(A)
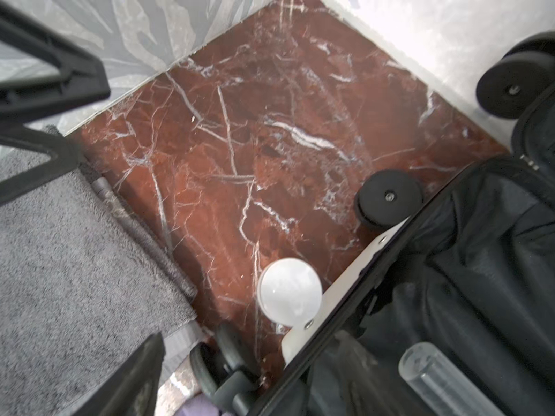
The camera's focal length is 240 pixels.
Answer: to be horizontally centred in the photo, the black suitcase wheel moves left.
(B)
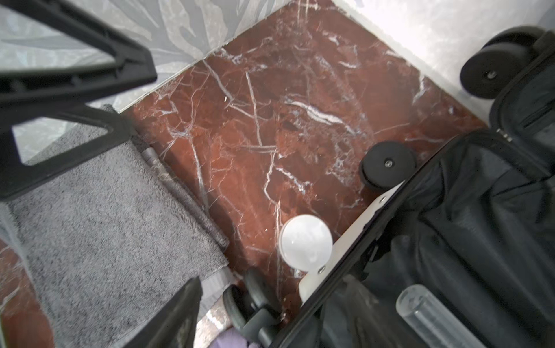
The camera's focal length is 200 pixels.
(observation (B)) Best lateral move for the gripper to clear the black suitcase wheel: left.
